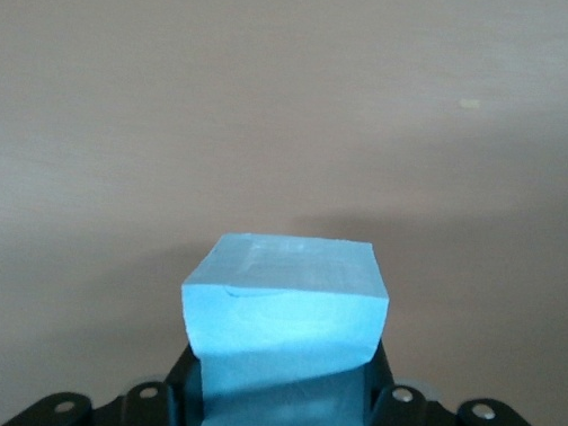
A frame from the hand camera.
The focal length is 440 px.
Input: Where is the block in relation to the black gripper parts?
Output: The block is between the two black gripper fingers.
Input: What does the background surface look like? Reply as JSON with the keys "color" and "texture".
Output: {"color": "greyish beige", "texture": "mostly smooth and plain"}
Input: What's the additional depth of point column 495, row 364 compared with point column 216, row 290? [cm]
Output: 11.6 centimetres.
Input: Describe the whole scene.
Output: A light blue block sits between black gripper fingers at the bottom of the view. Behind it is a plain greyish-beige surface with soft shadows and a small pale mark near the upper right.
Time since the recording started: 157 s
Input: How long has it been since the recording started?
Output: 157 s
